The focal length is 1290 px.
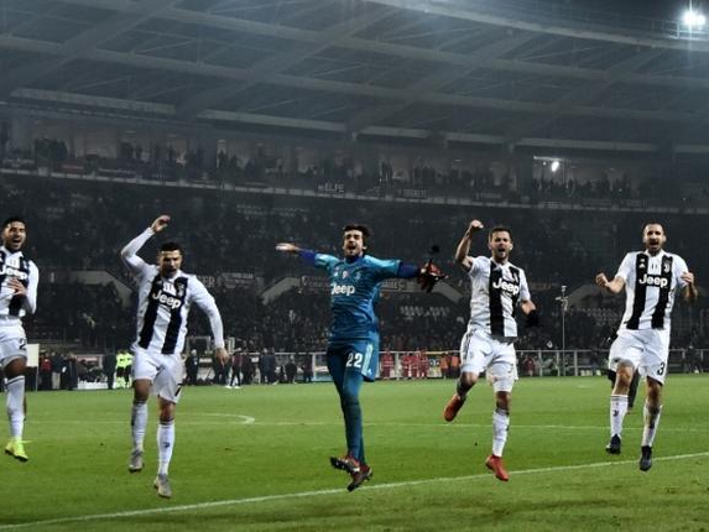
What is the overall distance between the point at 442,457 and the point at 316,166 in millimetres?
54848

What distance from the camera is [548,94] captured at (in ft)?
231

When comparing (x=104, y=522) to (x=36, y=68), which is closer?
(x=104, y=522)

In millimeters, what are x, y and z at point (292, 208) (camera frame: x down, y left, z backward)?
(-3123, 3355, -70046)

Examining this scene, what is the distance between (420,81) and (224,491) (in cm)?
5416

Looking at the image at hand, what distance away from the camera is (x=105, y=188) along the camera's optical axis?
64.4 m

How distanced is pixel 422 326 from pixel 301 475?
48.2 m

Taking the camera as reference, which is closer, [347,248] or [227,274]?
[347,248]

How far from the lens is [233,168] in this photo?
6681 cm

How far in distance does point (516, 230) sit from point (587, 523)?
64039mm

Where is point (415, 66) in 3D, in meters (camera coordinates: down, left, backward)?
(-9.93, -3.01, -63.94)

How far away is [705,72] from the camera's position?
227 feet

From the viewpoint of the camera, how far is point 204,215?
66.1m

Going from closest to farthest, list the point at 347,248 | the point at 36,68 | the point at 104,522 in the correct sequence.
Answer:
1. the point at 104,522
2. the point at 347,248
3. the point at 36,68

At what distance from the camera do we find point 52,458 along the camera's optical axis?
17516 mm

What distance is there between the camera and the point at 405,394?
1526 inches

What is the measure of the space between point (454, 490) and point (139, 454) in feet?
13.2

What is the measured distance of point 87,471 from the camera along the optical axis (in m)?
15.6

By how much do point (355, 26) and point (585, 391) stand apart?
23955mm

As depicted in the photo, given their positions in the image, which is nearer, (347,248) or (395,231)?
(347,248)

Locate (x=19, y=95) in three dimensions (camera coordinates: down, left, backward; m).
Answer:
(-8.15, 16.06, -62.18)

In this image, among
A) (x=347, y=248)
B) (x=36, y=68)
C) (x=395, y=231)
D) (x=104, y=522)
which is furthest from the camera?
(x=395, y=231)

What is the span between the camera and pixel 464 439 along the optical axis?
19.8m
